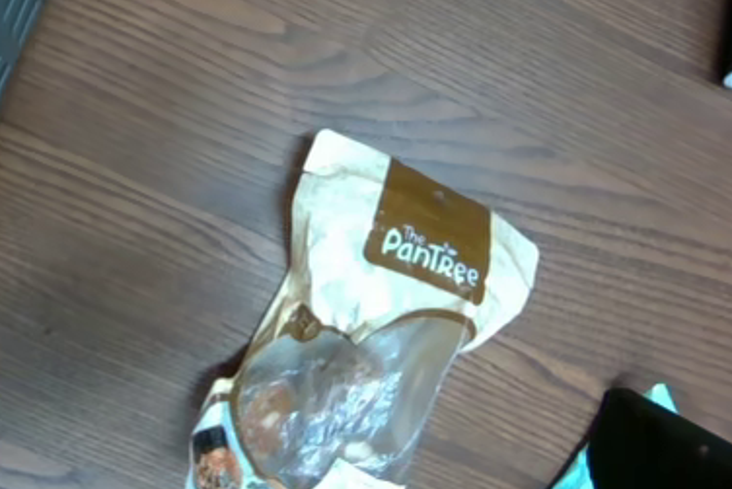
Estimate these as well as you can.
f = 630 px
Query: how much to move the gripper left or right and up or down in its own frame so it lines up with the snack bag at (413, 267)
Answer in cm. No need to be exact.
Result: Go 7 centimetres to the right and 11 centimetres down.
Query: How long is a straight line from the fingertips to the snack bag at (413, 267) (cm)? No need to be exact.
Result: Something like 25 centimetres.
